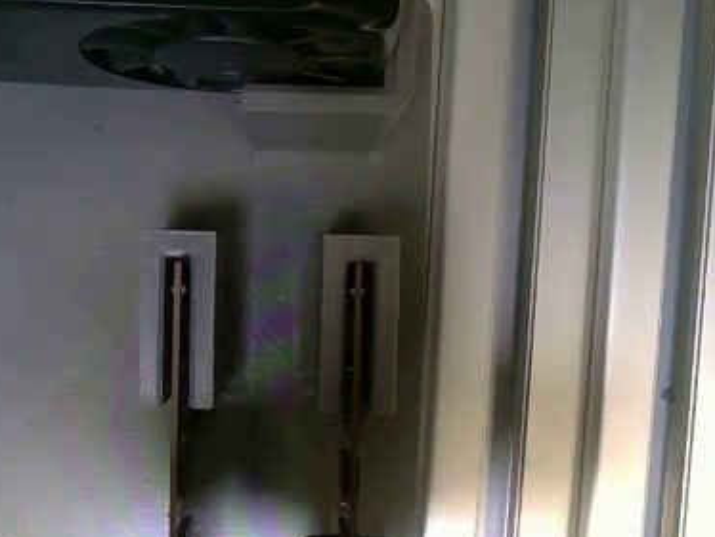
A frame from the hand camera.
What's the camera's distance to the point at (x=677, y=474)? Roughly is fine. approx. 18 centimeters
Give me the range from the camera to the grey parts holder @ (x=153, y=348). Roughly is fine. approx. 16 centimeters
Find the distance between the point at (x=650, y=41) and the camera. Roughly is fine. approx. 18 centimeters
